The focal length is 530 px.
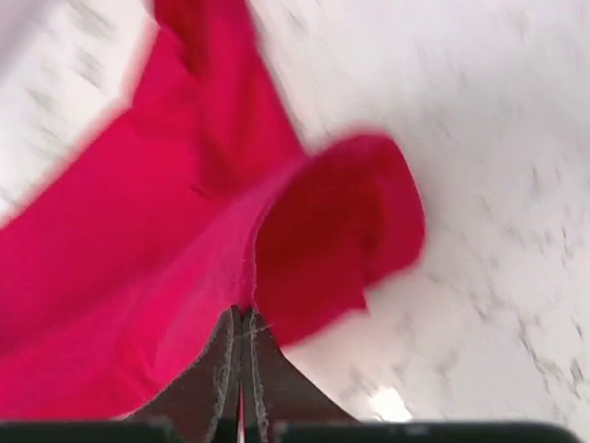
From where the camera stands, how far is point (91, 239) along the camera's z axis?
1.599ft

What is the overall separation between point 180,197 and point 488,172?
0.774ft

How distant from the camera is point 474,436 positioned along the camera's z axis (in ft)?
0.110

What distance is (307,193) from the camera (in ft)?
1.103

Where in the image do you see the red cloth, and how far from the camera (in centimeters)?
[158, 276], 43.3 centimeters

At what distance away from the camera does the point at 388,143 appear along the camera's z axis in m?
0.341

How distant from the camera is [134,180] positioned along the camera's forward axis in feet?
1.516

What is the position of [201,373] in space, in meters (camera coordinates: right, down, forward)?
(-0.017, 0.028, 0.095)

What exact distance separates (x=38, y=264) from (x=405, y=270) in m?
0.388

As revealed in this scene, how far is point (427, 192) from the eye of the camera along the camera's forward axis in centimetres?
33.5

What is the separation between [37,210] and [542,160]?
46.9 cm

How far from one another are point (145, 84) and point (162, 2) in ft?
0.233

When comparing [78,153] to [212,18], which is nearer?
[212,18]

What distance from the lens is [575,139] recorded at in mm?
298

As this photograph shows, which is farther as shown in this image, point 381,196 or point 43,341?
point 43,341

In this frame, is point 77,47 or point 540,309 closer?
point 540,309

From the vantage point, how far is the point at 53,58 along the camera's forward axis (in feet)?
1.801

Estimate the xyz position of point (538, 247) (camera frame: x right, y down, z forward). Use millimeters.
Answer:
(133, 15, 301)
